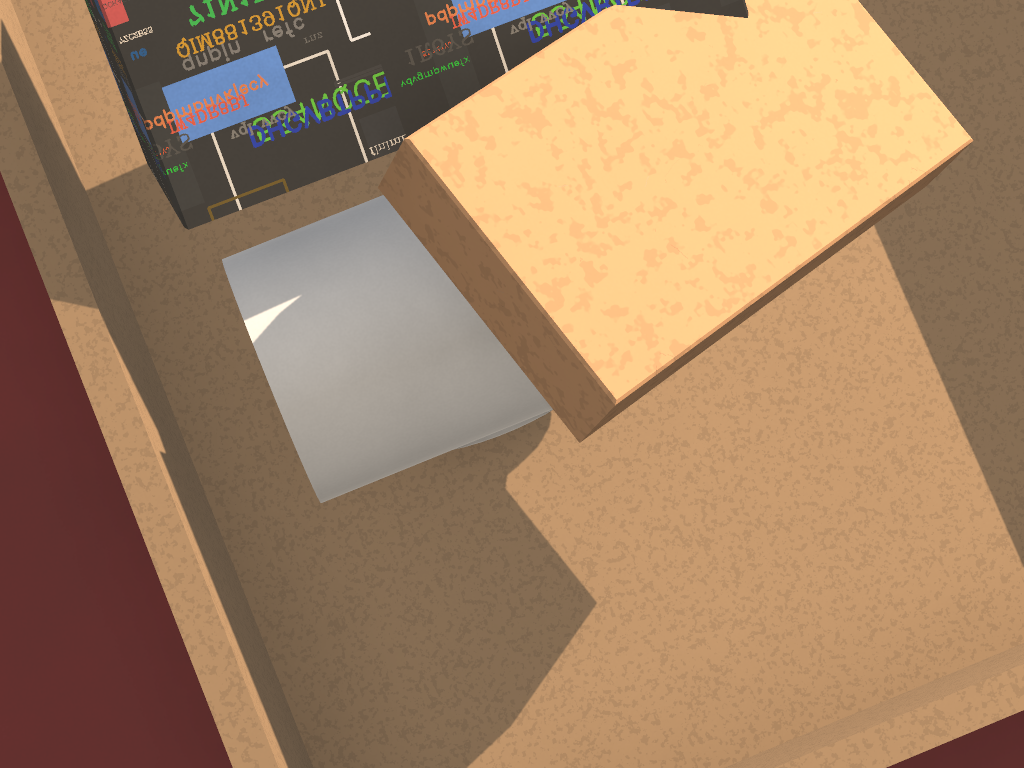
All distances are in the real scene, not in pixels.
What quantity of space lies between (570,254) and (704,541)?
16.3 cm

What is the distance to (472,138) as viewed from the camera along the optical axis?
619 mm

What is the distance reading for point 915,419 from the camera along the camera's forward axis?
0.758m

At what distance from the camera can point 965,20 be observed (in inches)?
30.52

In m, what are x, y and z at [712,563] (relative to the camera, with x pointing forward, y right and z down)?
(0.751, 0.059, 0.053)

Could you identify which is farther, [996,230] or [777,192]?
[996,230]

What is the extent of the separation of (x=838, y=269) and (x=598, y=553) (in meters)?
0.112

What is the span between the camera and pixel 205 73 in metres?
0.623

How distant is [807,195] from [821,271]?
12.7 cm

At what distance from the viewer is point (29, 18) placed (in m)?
0.773

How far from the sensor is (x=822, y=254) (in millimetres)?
643

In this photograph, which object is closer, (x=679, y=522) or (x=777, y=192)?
(x=777, y=192)

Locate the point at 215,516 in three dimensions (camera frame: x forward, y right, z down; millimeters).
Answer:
(752, -88, 39)

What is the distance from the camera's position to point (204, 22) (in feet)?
2.032

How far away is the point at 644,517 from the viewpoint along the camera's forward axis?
2.470ft

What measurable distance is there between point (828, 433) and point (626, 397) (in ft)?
0.532

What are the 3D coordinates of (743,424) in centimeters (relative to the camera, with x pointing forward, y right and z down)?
(75.7, 6.9, 1.2)

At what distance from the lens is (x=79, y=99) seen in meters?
0.770

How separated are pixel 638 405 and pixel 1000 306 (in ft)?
0.372

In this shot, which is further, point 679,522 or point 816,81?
point 679,522

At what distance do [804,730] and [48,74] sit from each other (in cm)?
30.1
